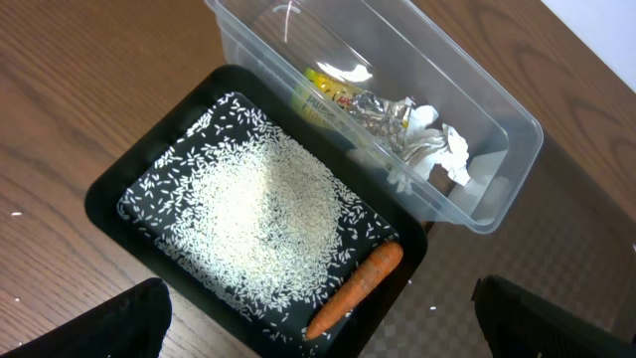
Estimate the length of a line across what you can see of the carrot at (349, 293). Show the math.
Real span ≈ 12.8 cm
Edge pixels: (306, 338), (398, 245)
Span in pixels = sqrt((398 - 306)^2 + (338 - 245)^2) = 131 px
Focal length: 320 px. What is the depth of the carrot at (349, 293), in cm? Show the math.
Distance from the camera = focal length * real span / span in pixels = 320 * 12.8 / 131 = 31.3 cm
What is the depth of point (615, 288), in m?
0.425
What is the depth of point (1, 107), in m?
0.285
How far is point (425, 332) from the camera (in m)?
0.348
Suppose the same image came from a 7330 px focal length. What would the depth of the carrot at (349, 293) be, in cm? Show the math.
Distance from the camera = focal length * real span / span in pixels = 7330 * 12.8 / 131 = 716.2 cm
